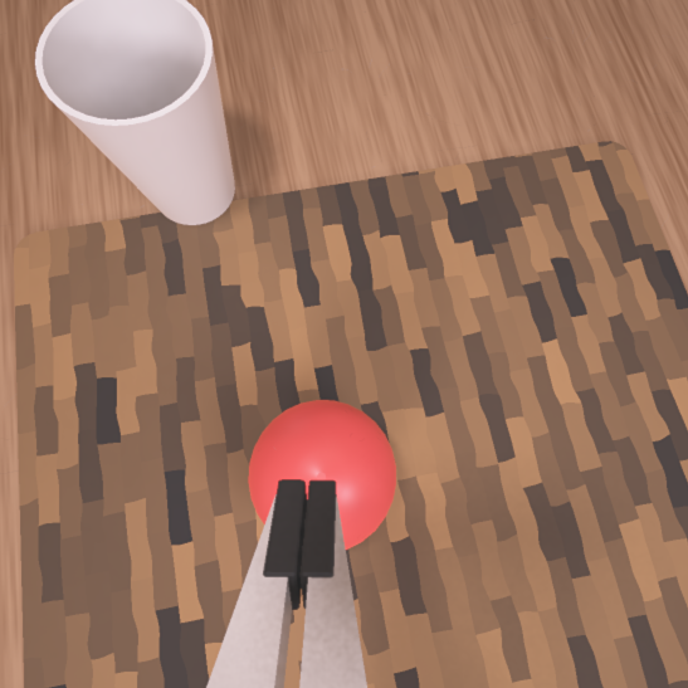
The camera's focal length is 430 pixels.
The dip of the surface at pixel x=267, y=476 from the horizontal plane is 42 deg.
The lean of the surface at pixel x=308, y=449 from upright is 68 deg.
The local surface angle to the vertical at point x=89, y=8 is 7 deg.
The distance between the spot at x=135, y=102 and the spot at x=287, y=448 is 22 centimeters.
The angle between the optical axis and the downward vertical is 15 deg.
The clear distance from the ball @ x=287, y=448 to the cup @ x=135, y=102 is 14 centimeters.
